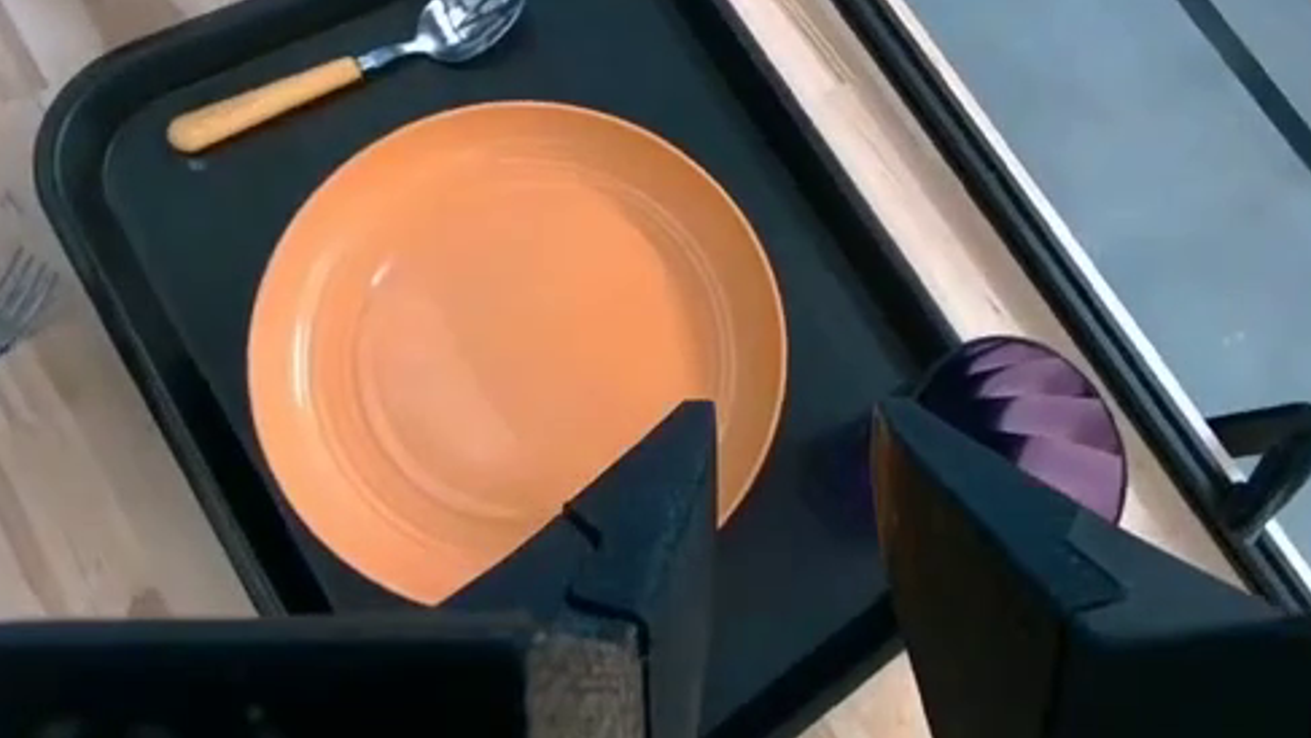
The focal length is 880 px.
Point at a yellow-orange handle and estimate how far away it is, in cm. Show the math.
Location: (205, 125)
Edge pixels: (169, 142), (354, 61)
Apparent size = √((354 - 169)² + (142 - 61)²) = 202 px
True size ≈ 9.8 cm
Depth = focal length × true size / apparent size = 880 × 9.8 / 202 = 42.7 cm
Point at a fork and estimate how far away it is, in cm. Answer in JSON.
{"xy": [1, 319], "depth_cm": 40.1}
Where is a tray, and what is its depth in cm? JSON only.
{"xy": [631, 44], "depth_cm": 51.2}
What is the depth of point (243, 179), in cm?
44.2
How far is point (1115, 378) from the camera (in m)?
0.507
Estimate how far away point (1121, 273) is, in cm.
155.6
